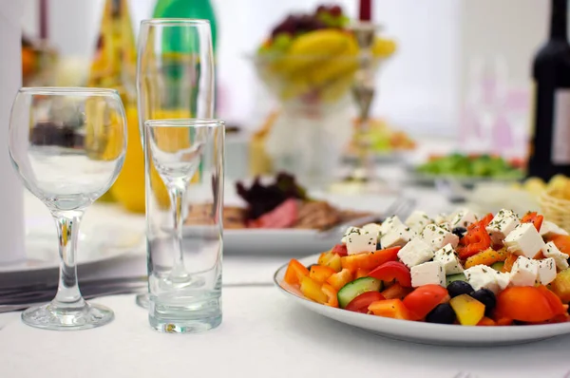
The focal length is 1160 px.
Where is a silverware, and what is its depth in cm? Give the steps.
Position in the image: (392, 210)
Edges: (317, 235), (415, 202)
Apparent span = √((415 − 317)² + (235 − 202)²) = 103 px
True span ≈ 9.6 cm
Depth = focal length × true span ÷ apparent span = 1160 × 9.6 ÷ 103 = 108.1 cm
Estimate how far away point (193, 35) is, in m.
0.859
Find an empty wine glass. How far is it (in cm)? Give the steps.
Position in the image: (67, 179)
Edges: (66, 87), (67, 329)
Apparent span = √((67 − 66)² + (329 − 87)²) = 242 px
True span ≈ 15.6 cm
Depth = focal length × true span ÷ apparent span = 1160 × 15.6 ÷ 242 = 74.8 cm
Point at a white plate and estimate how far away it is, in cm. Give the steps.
Position in the image: (293, 236)
Edges: (184, 236), (395, 198)
Apparent span = √((395 − 184)² + (236 − 198)²) = 214 px
True span ≈ 17.8 cm
Depth = focal length × true span ÷ apparent span = 1160 × 17.8 ÷ 214 = 96.5 cm
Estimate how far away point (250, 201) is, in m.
1.050
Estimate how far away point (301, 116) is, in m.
1.401
